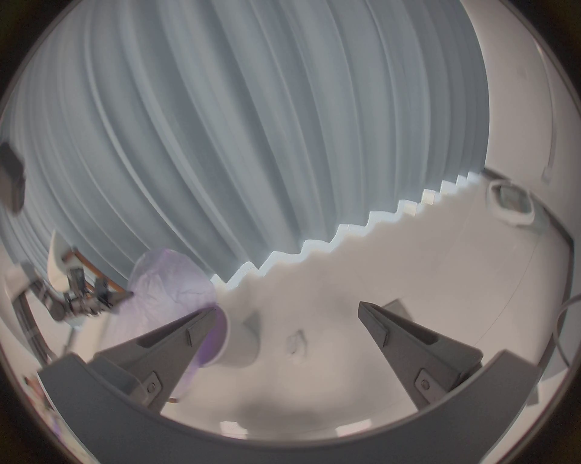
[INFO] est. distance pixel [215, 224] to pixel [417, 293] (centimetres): 90.4
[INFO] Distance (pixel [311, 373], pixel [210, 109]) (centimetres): 93.9
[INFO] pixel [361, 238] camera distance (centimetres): 78.0
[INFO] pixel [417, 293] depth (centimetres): 48.4
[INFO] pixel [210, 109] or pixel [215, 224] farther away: pixel [215, 224]
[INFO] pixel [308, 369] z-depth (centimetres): 43.7
